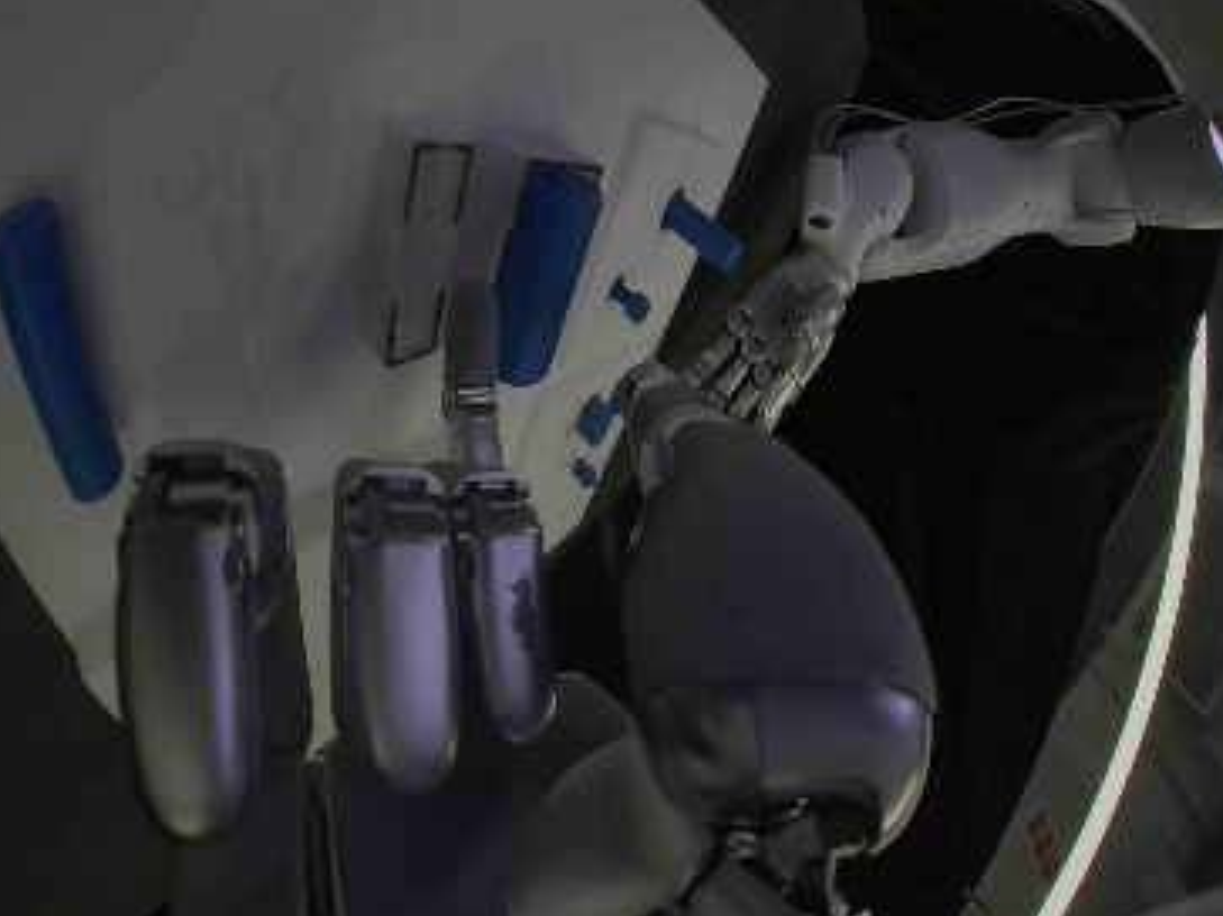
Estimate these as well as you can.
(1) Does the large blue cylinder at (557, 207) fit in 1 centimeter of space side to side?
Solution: nope
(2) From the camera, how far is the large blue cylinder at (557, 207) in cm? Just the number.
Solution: 12.8
